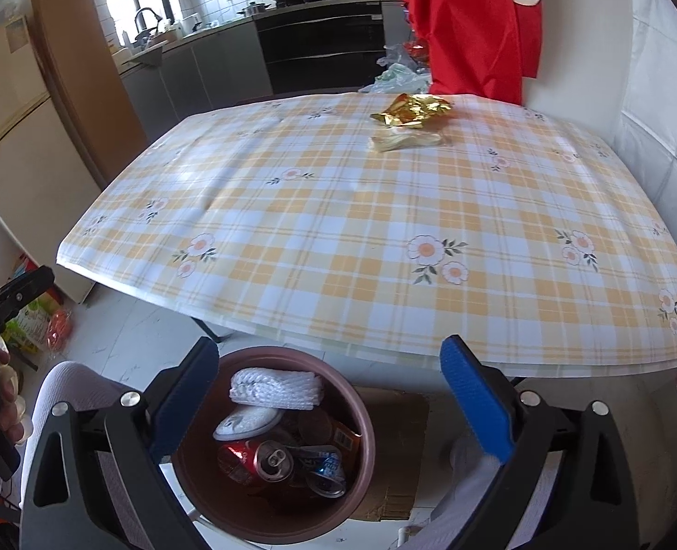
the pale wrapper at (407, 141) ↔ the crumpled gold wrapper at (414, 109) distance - 5 inches
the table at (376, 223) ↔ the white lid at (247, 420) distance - 11 inches
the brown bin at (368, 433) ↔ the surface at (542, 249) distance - 11 inches
